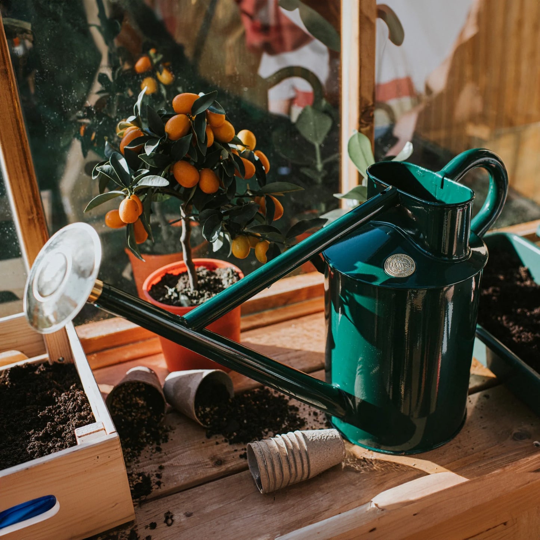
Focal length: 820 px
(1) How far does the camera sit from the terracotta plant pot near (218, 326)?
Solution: 1115 mm.
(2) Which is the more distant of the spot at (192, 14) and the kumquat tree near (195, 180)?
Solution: The spot at (192, 14).
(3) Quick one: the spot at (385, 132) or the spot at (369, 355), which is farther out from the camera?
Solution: The spot at (385, 132).
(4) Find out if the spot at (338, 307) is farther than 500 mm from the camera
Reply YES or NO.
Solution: YES.
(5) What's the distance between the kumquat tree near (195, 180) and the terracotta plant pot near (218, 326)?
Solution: 216 mm.
